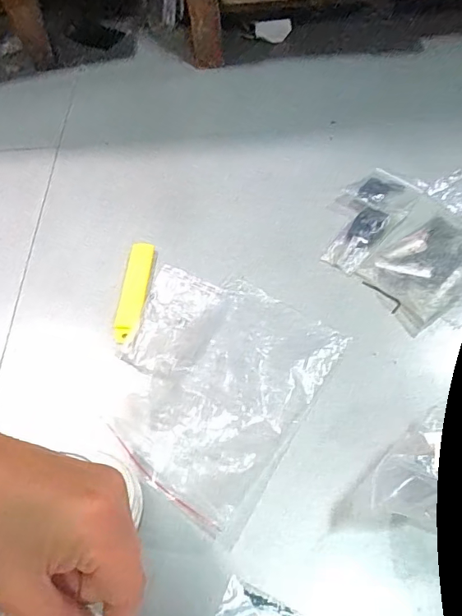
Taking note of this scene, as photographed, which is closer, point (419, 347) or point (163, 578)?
point (163, 578)

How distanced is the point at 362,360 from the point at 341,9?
62.4 centimetres

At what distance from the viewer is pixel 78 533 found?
0.181 metres

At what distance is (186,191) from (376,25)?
489 millimetres

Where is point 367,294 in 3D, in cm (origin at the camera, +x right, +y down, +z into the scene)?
(14.5, -1.4, 50.2)

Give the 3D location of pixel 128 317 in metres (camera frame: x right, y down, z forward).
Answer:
(-0.108, 0.010, 0.497)

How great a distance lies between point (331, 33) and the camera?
83.2cm

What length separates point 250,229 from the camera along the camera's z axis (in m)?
0.583

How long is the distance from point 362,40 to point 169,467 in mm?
819

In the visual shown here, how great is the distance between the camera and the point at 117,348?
0.485 meters

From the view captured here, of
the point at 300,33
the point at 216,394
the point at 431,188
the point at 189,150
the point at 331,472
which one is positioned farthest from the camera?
the point at 300,33

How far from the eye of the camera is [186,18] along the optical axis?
79.7cm

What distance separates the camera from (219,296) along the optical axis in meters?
0.508

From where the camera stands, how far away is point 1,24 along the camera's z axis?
2.534ft

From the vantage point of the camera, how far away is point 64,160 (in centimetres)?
68.6

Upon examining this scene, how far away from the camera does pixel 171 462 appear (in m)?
0.413

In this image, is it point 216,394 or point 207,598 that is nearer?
point 207,598

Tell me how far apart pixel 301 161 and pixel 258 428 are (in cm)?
39.0

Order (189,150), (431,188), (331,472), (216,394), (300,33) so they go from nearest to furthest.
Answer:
1. (331,472)
2. (216,394)
3. (431,188)
4. (189,150)
5. (300,33)

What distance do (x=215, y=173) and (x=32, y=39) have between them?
16.37 inches

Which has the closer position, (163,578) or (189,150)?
(163,578)

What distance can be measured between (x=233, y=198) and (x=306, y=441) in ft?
1.105

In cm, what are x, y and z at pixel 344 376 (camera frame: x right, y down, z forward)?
(10.9, 6.6, 45.5)
